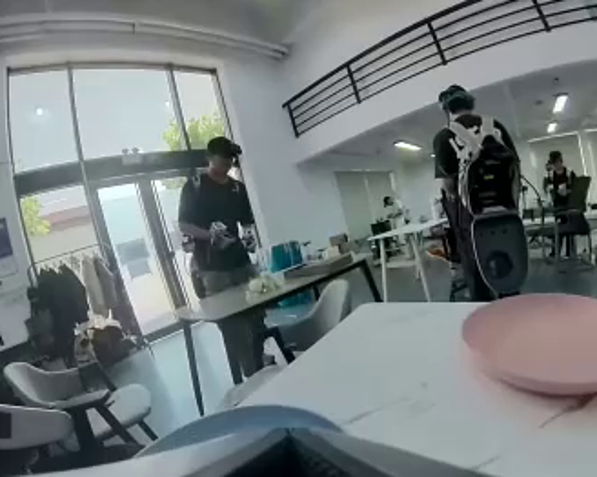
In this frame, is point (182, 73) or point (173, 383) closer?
point (173, 383)

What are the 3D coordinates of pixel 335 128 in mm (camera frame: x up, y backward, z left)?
(1975, -4887, -658)

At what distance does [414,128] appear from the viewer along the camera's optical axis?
471.1 cm

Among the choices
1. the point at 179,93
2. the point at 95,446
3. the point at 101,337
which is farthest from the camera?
the point at 179,93

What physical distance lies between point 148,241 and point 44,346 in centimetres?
199.7

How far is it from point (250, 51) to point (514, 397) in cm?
661.7

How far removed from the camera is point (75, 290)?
100.35 inches

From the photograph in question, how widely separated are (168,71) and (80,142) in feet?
6.527

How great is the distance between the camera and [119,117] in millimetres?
3700

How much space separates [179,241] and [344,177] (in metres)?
4.238

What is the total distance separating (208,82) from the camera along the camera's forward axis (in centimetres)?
488.7

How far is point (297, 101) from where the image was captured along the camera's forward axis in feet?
18.142

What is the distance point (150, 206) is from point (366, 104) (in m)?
3.720

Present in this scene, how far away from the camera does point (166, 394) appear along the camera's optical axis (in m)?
1.875

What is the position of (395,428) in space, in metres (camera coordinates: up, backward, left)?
(-0.192, -0.231, -0.104)

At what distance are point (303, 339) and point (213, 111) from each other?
4.991m

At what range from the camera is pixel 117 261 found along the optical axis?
3407mm

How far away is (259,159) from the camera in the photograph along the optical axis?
5.055 meters

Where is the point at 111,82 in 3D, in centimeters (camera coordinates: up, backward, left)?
(255.9, -367.1, 283.9)

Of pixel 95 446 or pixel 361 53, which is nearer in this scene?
pixel 95 446

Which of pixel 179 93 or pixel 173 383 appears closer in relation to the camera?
pixel 173 383

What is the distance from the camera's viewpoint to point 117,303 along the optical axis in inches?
113.91

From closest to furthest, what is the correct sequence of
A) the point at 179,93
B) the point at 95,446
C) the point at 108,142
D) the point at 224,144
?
the point at 95,446
the point at 224,144
the point at 108,142
the point at 179,93
